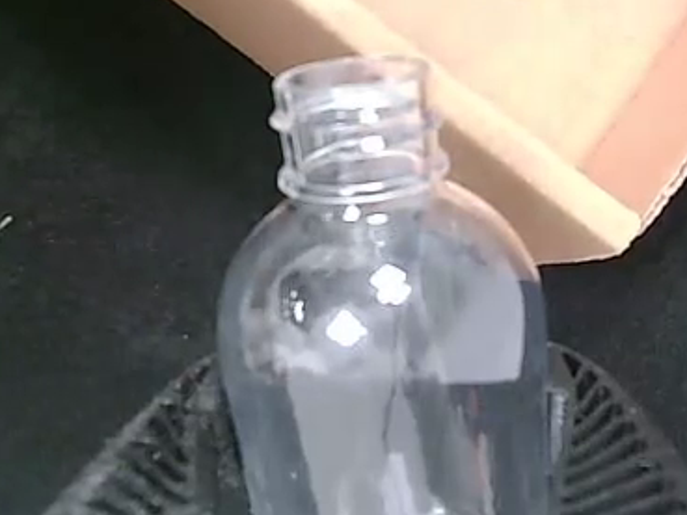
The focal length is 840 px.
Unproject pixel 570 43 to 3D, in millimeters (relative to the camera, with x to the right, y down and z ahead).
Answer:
(53, -50, 194)

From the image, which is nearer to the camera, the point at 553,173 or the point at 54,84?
the point at 553,173

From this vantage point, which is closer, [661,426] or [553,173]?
[553,173]

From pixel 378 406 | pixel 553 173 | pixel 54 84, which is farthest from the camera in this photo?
pixel 54 84

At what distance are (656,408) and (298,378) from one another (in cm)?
11.1

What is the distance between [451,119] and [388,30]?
17mm

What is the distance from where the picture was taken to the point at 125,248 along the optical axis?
17.8 cm

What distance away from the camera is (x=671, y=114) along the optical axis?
0.527 feet

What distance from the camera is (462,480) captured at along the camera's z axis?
11.0 centimetres

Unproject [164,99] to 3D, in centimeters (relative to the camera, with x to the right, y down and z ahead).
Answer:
(-3.7, -3.3, 18.1)

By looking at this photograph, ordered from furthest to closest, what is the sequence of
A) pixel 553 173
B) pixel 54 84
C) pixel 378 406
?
pixel 54 84 > pixel 553 173 > pixel 378 406

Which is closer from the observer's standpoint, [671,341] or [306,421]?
[306,421]

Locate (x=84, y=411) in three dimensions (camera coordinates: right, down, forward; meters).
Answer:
(-0.052, 0.031, 0.175)

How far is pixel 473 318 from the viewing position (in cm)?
10.8

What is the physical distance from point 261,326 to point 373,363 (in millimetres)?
16

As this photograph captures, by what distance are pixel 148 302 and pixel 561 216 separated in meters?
0.088

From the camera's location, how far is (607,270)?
188mm

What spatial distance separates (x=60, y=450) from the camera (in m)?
0.174

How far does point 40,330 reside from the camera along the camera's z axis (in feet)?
0.575

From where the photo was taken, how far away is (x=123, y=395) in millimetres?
176

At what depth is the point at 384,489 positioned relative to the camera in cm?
11.0

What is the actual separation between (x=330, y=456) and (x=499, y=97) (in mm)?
107

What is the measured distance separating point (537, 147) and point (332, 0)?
3.9 centimetres
